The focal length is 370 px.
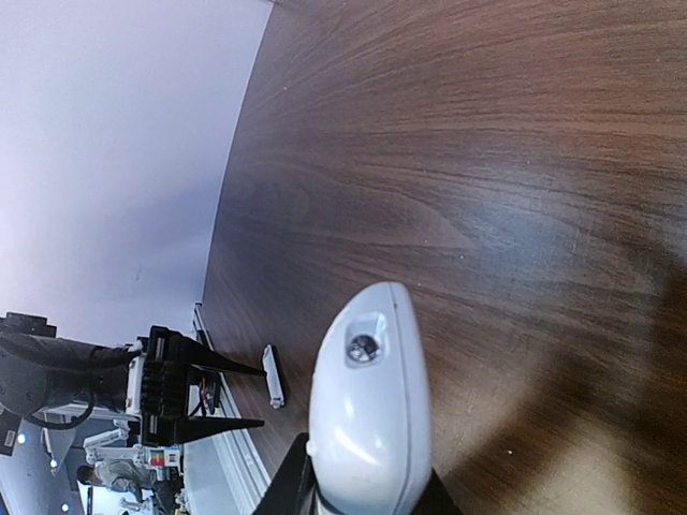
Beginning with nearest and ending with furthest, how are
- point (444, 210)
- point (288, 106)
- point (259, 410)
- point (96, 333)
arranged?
point (444, 210)
point (259, 410)
point (288, 106)
point (96, 333)

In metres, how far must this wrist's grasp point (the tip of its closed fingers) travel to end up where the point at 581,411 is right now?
0.079

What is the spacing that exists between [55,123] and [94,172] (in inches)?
5.52

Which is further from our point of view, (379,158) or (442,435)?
(379,158)

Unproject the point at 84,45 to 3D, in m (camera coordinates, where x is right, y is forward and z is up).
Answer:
(-0.543, 0.523, 0.430)

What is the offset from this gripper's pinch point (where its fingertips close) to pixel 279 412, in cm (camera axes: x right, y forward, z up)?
(-6.5, 21.7, -9.0)

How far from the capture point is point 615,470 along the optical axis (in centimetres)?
8.3

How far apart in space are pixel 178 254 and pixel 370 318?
0.736 metres

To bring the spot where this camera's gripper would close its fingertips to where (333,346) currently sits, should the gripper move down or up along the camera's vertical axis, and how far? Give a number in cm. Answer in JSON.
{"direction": "up", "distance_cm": 3.6}

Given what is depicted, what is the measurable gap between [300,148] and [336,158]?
86mm

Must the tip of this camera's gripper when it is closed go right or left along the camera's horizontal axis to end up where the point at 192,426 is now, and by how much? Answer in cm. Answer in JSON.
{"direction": "left", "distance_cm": 12.5}

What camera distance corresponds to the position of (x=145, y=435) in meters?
0.230

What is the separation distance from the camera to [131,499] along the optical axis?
250.1cm

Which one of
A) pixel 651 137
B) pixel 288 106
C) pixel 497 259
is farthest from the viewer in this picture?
pixel 288 106

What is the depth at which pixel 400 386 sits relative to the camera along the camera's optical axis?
6.2cm

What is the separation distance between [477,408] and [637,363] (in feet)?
0.233

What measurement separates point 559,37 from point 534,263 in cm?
10.1

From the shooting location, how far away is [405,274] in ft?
0.633

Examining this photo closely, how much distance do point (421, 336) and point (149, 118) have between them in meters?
0.706

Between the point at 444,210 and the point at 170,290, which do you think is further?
the point at 170,290

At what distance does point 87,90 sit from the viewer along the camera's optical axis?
21.68 inches

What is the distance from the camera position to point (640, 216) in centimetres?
9.3

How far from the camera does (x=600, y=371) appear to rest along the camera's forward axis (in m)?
0.098

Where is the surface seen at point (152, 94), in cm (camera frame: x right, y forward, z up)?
(-40.0, 62.3, 32.8)

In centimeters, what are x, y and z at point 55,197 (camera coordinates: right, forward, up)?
(-58.8, 56.0, 11.5)

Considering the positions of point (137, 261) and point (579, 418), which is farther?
point (137, 261)

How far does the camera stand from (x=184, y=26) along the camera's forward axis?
2.043 feet
